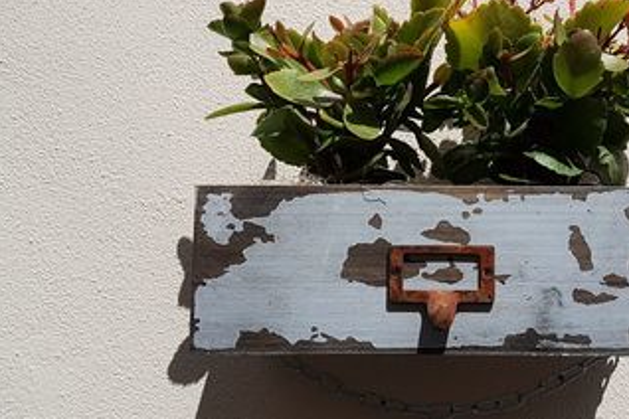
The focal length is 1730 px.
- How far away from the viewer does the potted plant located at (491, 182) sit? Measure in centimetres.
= 128.8
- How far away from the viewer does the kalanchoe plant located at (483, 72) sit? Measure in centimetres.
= 124.0
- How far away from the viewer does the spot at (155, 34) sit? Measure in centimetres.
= 142.5
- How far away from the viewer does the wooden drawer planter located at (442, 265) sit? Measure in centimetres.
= 121.6
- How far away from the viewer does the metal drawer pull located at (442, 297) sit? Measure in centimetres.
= 120.4
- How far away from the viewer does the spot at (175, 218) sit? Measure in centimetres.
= 140.4
